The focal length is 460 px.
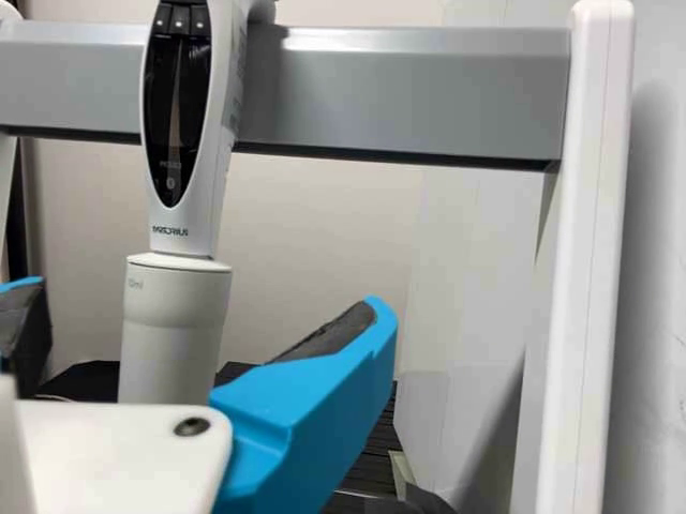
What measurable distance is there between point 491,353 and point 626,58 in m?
0.181

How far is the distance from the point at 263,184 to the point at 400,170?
24.1 centimetres

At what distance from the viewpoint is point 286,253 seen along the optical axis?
2.726 ft

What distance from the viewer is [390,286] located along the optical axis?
31.55 inches

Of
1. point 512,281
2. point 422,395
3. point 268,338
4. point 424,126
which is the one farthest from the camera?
point 268,338

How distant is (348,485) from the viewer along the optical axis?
1.585 feet

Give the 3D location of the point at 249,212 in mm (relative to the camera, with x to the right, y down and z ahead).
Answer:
(-167, -81, 835)

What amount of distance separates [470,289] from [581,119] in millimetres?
181

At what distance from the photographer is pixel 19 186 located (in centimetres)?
89.5

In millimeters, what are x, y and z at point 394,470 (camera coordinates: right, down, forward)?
(56, 227, 502)

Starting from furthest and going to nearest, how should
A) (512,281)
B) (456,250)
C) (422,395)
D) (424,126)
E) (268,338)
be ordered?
(268,338) → (422,395) → (456,250) → (512,281) → (424,126)

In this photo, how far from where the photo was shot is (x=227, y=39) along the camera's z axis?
16.7 centimetres

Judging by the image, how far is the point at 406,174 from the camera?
0.776 metres

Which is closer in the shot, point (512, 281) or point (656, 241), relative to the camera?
point (656, 241)

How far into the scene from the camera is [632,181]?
191 millimetres

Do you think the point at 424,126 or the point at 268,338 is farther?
the point at 268,338

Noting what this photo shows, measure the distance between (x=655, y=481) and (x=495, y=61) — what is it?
0.164m

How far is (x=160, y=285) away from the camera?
6.21 inches

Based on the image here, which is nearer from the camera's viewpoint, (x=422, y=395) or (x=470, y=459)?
(x=470, y=459)

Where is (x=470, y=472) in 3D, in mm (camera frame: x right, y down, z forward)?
(83, 141, 309)

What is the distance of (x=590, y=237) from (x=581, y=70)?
59 mm

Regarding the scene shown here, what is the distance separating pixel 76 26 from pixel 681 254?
261 mm

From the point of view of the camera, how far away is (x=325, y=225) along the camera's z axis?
81.1cm
